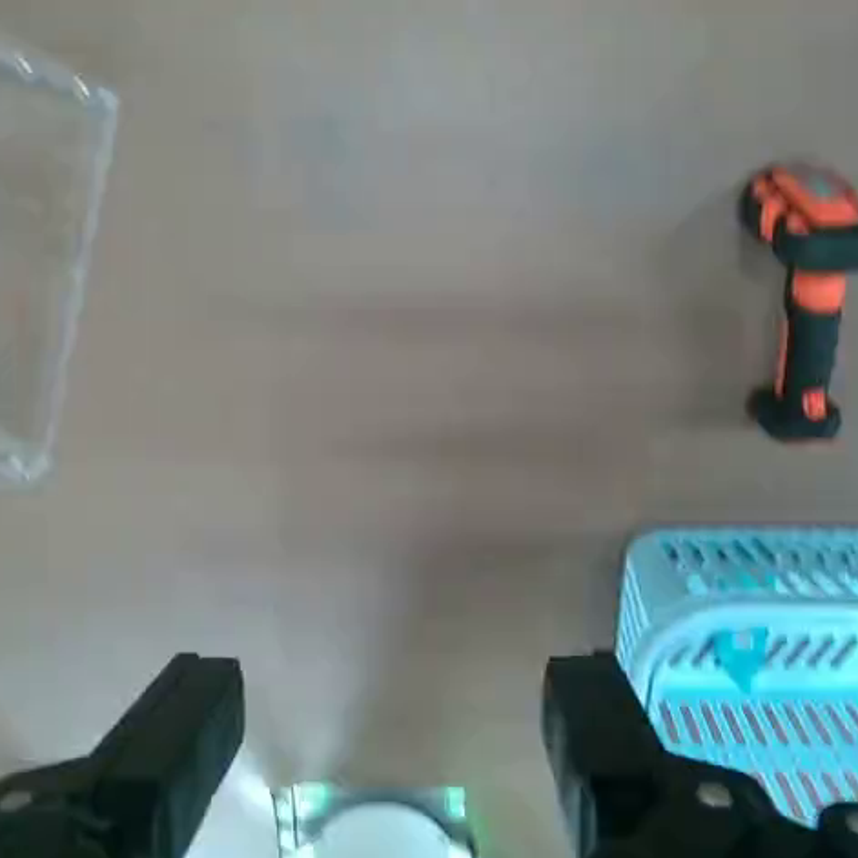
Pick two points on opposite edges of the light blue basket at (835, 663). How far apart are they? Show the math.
True size ~ 22.5 cm
Edge pixels: (816, 812), (822, 529)
Apparent size = sqrt((822 - 816)**2 + (812 - 529)**2) = 283 px
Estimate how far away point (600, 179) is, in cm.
51.9
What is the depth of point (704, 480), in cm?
60.0
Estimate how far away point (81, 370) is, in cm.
57.7
